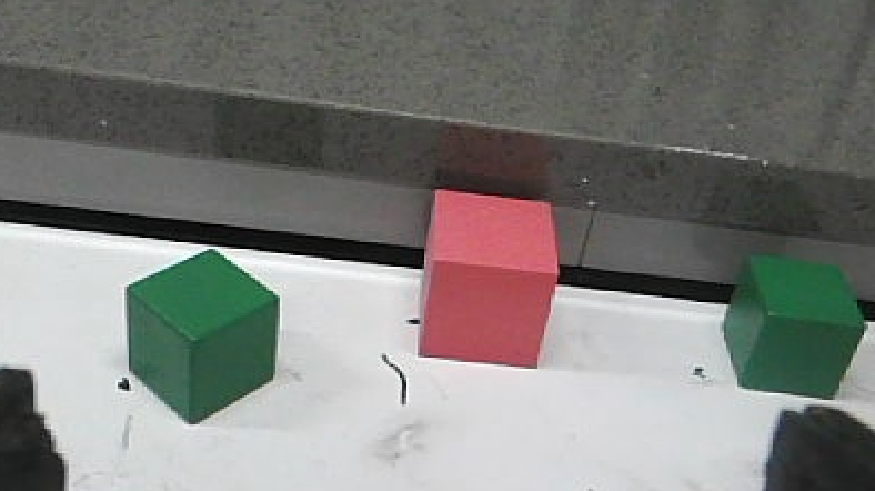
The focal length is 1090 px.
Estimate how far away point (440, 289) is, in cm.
50.9
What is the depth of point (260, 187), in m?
0.571
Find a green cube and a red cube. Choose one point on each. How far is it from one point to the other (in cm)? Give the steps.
Green cube: at (200, 334), depth ≈ 45.5 cm
Red cube: at (487, 274), depth ≈ 50.3 cm
Gap in the image plane ≈ 12.4 cm
Depth gap = 50.3 - 45.5 = 4.8 cm
Total distance = √(gap in the image plane² + depth gap²) = √(12.4² + 4.8²) = 13.3 cm
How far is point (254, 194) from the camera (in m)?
0.574
